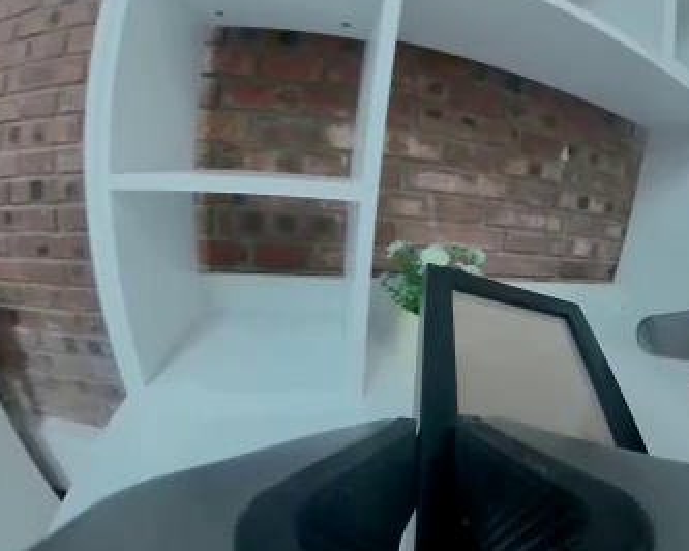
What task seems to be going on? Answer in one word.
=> Tidying
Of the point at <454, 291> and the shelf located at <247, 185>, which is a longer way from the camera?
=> Of the point at <454, 291> and the shelf located at <247, 185>, the one with the larger depth is the shelf located at <247, 185>.
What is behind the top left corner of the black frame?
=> It is a plant with white flowers and green leaves.
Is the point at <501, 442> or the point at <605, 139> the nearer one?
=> The nearer to the camera, of the point at <501, 442> and the point at <605, 139>, is the point at <501, 442>.
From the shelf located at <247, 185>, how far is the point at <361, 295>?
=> The shelf located at <247, 185> and the point at <361, 295> sit about 16 cm from each other.
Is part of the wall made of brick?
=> Yes, brick can be seen in the wall.
